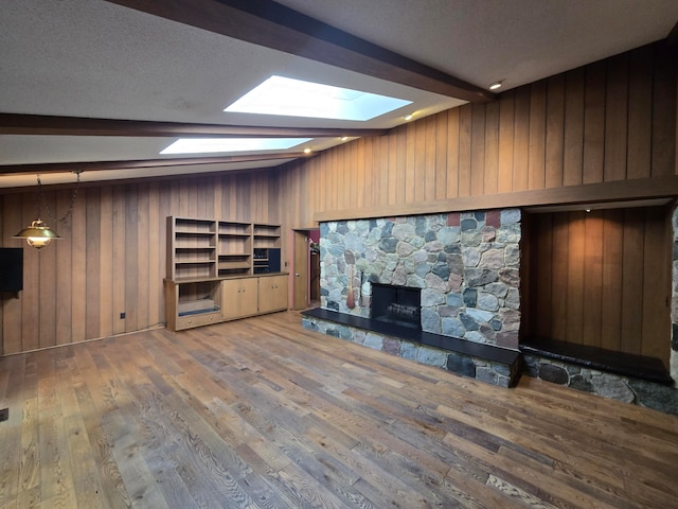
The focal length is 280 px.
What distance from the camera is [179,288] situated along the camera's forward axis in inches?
211

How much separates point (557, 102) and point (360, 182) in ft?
8.81

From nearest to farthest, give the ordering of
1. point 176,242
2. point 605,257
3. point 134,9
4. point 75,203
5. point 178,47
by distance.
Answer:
point 134,9 → point 178,47 → point 605,257 → point 75,203 → point 176,242

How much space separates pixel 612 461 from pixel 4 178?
6.23 metres

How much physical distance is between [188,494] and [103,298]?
417 centimetres

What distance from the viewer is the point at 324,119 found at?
3.20 metres

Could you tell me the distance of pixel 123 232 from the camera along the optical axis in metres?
4.75

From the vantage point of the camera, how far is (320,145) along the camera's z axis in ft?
16.3

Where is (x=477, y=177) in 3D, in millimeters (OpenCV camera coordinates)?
(1723, -957, 3516)

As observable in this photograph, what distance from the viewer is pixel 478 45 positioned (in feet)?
6.92

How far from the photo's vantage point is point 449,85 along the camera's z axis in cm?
259

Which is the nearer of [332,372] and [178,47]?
[178,47]

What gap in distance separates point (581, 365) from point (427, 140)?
318cm

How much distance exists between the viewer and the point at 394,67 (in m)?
2.08

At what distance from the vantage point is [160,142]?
289 cm

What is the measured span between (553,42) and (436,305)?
291 centimetres

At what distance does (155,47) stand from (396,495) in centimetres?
281

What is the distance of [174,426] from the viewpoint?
91.0 inches

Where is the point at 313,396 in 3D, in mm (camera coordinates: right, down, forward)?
(-256, 1396, 2785)

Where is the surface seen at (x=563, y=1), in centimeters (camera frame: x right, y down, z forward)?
(136, -153, 171)

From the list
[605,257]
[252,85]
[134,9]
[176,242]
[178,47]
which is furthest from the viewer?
[176,242]

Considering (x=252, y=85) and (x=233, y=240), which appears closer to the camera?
(x=252, y=85)
